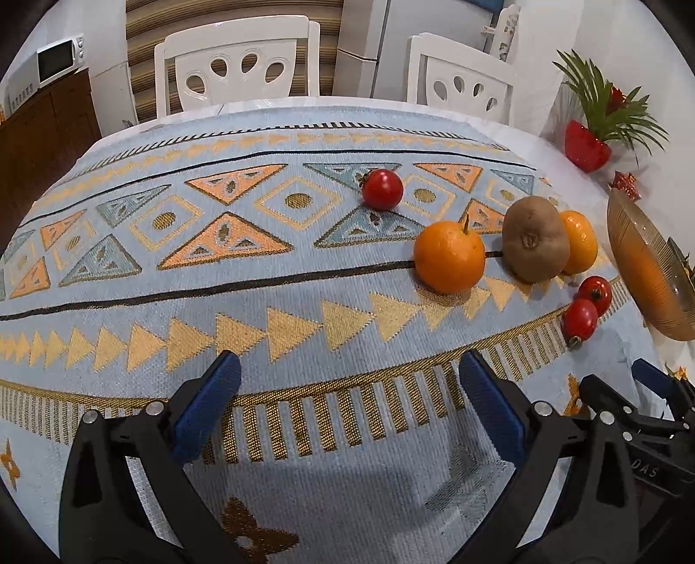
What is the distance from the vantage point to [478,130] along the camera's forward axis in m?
0.400

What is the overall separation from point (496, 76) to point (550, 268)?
0.689 m

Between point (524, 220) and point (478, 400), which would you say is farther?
point (524, 220)

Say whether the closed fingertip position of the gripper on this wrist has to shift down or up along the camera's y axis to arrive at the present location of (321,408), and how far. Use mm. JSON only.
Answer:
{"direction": "down", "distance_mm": 21}

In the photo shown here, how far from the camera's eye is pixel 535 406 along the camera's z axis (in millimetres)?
62

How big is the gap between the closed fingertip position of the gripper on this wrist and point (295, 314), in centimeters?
3.0

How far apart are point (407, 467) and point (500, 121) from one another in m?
0.827

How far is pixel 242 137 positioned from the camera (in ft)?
0.735

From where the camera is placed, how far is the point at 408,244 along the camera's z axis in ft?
0.557

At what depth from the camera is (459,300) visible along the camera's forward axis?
148 millimetres

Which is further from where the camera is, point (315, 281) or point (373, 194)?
point (373, 194)

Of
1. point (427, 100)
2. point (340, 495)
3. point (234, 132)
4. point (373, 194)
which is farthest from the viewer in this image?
point (427, 100)

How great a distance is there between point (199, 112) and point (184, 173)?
0.841ft

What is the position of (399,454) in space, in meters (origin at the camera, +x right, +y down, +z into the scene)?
(0.022, 0.075, 0.095)

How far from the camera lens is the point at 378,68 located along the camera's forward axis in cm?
80.7

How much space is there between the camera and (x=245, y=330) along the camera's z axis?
12.2cm

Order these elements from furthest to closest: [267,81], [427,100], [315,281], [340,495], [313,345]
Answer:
[427,100]
[267,81]
[315,281]
[313,345]
[340,495]

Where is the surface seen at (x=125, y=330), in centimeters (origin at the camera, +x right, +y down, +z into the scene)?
(-12.2, 2.9, 10.8)

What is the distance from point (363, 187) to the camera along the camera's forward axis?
0.578ft

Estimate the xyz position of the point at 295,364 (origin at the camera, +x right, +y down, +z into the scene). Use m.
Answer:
(-0.024, 0.039, 0.115)

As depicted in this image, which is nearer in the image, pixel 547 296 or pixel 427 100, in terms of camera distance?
pixel 547 296

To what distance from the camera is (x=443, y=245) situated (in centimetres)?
13.0

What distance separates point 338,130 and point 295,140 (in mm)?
53

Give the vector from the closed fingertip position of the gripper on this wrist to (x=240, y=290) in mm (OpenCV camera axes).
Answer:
(-56, -28, 4)

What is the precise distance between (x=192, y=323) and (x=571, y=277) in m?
0.286

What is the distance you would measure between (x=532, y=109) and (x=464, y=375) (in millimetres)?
859

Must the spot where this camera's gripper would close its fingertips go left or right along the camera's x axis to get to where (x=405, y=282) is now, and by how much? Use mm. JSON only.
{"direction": "right", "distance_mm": 34}
